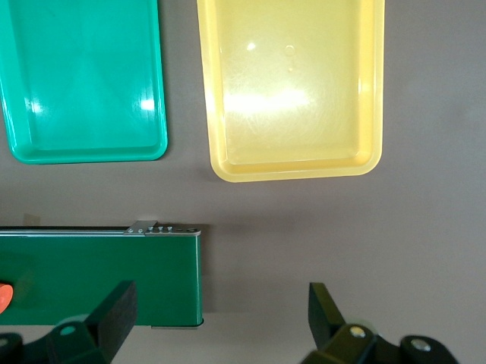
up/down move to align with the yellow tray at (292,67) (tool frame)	20.4 centimetres up
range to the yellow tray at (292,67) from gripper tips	38.5 centimetres
